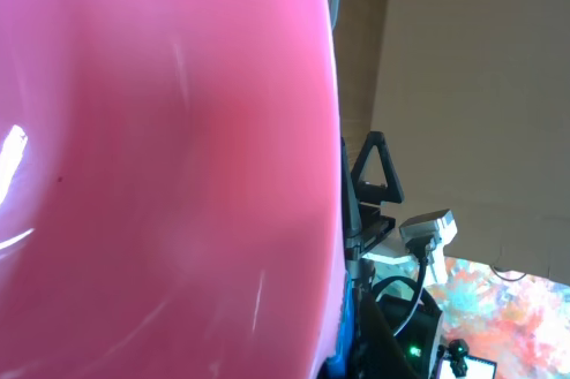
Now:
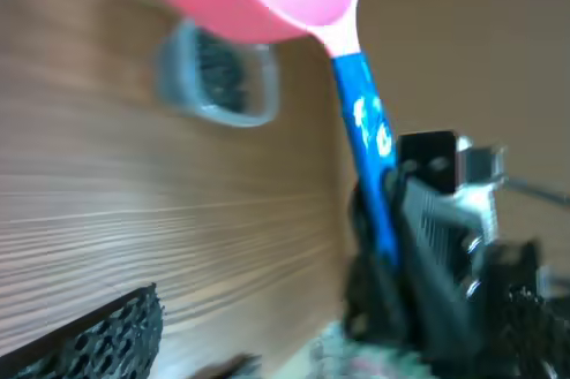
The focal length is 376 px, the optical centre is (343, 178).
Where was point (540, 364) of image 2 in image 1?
on the gripper
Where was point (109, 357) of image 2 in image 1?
on the gripper
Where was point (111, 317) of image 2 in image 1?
on the gripper
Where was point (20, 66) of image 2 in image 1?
out of view
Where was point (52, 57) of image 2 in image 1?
out of view
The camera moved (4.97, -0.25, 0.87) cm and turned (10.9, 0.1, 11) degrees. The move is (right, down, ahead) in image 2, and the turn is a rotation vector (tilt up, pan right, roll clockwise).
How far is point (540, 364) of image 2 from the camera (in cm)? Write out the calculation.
Match in image 1: it moves with the camera, so can't triangulate
Depth by eye: about 8.6 cm
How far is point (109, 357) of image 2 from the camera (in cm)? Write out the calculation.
Match in image 1: it moves with the camera, so can't triangulate
Depth by eye: about 7.6 cm
